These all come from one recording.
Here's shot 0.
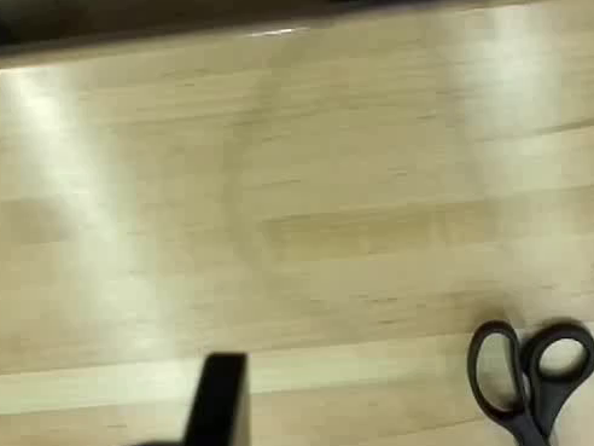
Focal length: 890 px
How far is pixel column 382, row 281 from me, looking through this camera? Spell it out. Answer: forty-eight centimetres
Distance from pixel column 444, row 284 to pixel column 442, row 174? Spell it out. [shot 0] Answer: six centimetres
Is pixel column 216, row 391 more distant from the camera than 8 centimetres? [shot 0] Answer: yes
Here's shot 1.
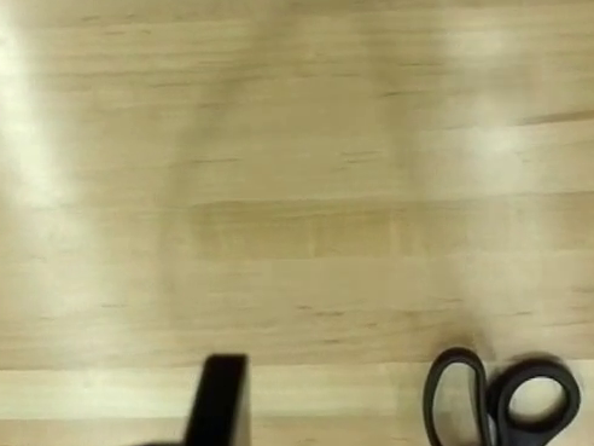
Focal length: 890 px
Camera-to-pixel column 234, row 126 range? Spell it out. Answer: thirty-nine centimetres
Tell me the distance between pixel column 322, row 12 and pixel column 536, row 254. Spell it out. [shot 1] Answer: fourteen centimetres
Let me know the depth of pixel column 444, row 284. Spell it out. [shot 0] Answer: forty-eight centimetres
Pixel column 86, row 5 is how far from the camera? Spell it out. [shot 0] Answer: seventy-seven centimetres
